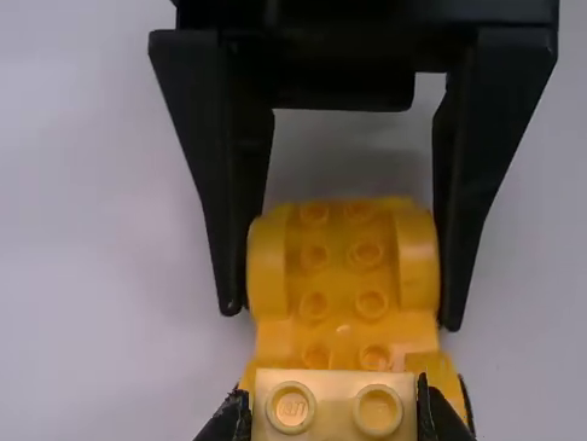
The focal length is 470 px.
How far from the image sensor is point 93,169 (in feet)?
0.683

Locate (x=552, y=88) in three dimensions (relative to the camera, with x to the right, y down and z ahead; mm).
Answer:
(118, -60, 210)

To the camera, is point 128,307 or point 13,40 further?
point 13,40

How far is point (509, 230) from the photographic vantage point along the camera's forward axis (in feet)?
0.561

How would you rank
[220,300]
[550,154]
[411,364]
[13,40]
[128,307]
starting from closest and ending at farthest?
1. [411,364]
2. [220,300]
3. [128,307]
4. [550,154]
5. [13,40]

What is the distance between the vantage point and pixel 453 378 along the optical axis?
0.119 meters

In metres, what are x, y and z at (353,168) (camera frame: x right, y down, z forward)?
(0.025, -0.021, 0.195)

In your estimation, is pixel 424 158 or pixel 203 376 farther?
pixel 424 158

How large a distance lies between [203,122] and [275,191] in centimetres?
6.8

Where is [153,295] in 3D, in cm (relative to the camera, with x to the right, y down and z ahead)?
(-5.0, 2.7, 17.1)

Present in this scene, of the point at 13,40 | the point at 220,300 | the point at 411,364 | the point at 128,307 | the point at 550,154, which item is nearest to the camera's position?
the point at 411,364

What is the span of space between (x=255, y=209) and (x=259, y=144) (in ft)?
0.073

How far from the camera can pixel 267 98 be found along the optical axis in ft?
0.554

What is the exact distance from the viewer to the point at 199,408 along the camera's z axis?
0.146 m

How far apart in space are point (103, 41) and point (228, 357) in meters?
0.193

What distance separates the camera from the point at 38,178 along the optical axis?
0.684 ft

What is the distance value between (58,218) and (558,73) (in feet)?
0.751

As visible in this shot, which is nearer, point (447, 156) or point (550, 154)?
point (447, 156)

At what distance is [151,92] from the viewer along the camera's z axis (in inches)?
9.18

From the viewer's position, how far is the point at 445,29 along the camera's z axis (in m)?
0.115

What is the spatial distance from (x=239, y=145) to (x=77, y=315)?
0.287 feet

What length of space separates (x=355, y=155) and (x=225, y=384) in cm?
10.5

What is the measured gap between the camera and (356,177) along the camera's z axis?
192mm
